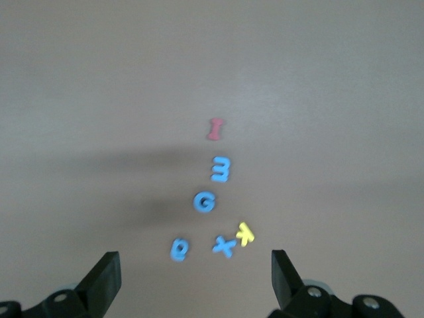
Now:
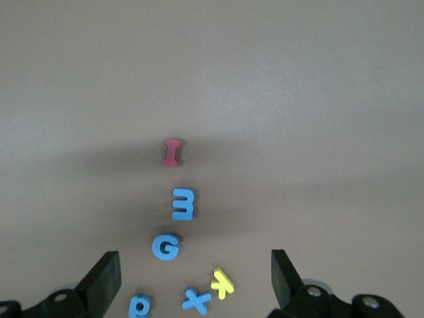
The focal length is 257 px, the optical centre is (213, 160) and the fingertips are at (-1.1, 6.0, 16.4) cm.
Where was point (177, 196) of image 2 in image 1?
[216, 163]
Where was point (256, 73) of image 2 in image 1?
[283, 74]
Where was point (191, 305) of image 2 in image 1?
[220, 249]
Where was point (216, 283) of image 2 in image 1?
[240, 234]
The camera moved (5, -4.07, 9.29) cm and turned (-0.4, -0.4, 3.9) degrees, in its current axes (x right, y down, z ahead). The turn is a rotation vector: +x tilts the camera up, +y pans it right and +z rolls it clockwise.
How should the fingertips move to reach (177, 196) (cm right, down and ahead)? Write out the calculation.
In image 1: (216, 163)
Lens distortion: small
With the camera's turn undone = (216, 163) rotated by (0.4, 0.4, -3.9) degrees = (218, 161)
Parallax in x = 218 - 177 = 41 px
Pixels from centre = 218 - 213 = 5 px
Depth = (focal length * move right - pixels from centre * move ahead) / parallax = (257 * 5 - 5 * 9.29) / 41 = (1285 - 46.45) / 41 = 1238.55 / 41 = 30.2 cm
Right of the camera = (x - centre x) * depth / focal length = (177 - 213) * 30.2 / 257 = -4.2 cm
Down from the camera = (y - centre y) * depth / focal length = (196 - 160) * 30.2 / 257 = 4.2 cm
From the fingertips = (right, down, depth) - fingertips = (-4.2, 4.2, 30.2) - (-1.1, 6.0, 16.4) = (-3.1, -1.8, 13.8) cm
Would closing now pinch that exact spot? no
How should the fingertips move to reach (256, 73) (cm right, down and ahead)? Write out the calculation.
In image 1: (283, 74)
Lens distortion: small
With the camera's turn undone = (283, 74) rotated by (0.4, 0.4, -3.9) degrees = (279, 67)
Parallax in x = 279 - 256 = 23 px
Pixels from centre = 279 - 213 = 66 px
Depth = (focal length * move right - pixels from centre * move ahead) / parallax = (257 * 5 - 66 * 9.29) / 23 = (1285 - 613.14) / 23 = 671.86 / 23 = 29.2 cm
Right of the camera = (x - centre x) * depth / focal length = (256 - 213) * 29.2 / 257 = 4.9 cm
Down from the camera = (y - centre y) * depth / focal length = (73 - 160) * 29.2 / 257 = -9.9 cm
From the fingertips = (right, down, depth) - fingertips = (4.9, -9.9, 29.2) - (-1.1, 6.0, 16.4) = (6.0, -15.9, 12.8) cm
Would closing now pinch that exact spot? no
